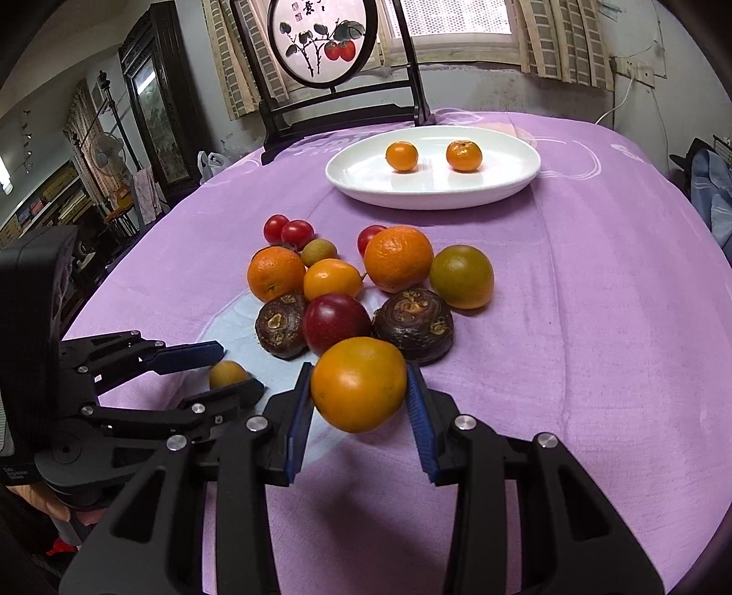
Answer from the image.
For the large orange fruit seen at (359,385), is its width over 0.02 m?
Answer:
Yes.
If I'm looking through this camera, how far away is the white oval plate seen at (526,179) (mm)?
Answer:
It's 204 mm away.
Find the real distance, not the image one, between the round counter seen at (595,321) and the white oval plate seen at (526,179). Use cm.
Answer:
I get 14.2 cm.
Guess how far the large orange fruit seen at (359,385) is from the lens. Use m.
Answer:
Roughly 0.096 m.
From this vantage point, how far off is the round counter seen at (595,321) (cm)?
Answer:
About 13.0 cm from the camera.
